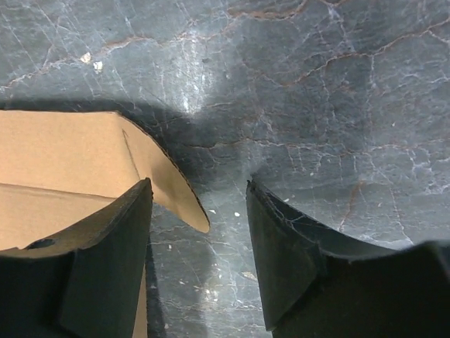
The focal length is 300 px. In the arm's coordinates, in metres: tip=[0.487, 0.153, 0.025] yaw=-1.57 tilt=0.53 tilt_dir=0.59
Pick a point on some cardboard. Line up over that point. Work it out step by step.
Cardboard: pixel (34, 171)
Spot straight below the gripper: (204, 176)
Offset right in the picture ≈ -0.111 m
Offset up in the picture ≈ -0.013 m
Picture right, in the arm's axes = (cos(yaw), sin(yaw)) = (cos(-1.57), sin(-1.57)) = (0.001, -1.000)
Picture up, in the arm's axes = (-sin(yaw), cos(yaw)) = (1.000, 0.001)
Move = offset right × picture right + offset up × picture up = -0.111 × (0.001, -1.000) + (-0.013) × (1.000, 0.001) = (-0.013, 0.111) m
New position = tip + move = (0.487, 0.153) + (-0.013, 0.111) = (0.474, 0.264) m
Length of the move = √((-0.013)² + 0.111²) = 0.112 m
Lined up before the move (within 0.02 m)? 0.112 ≥ 0.02, so no
